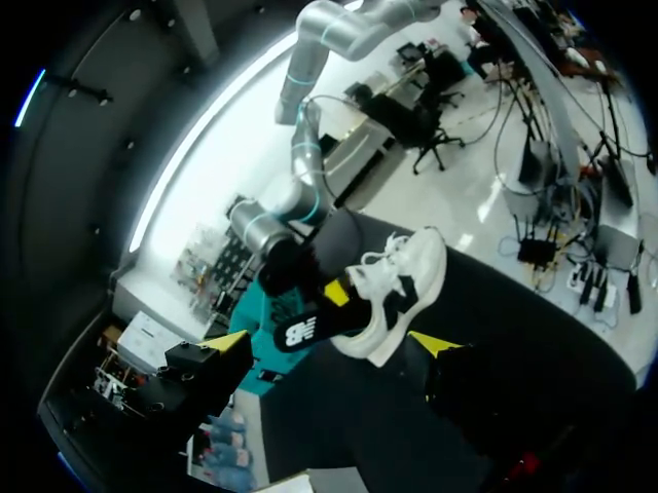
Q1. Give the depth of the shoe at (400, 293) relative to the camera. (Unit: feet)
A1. ~1.1 ft.

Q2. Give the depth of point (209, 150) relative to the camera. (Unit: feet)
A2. ~8.6 ft.

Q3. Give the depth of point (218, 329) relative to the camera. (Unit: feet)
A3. ~11.0 ft.

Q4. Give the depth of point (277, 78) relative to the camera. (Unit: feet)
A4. ~8.1 ft.

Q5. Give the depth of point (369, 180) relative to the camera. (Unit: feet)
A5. ~10.2 ft.

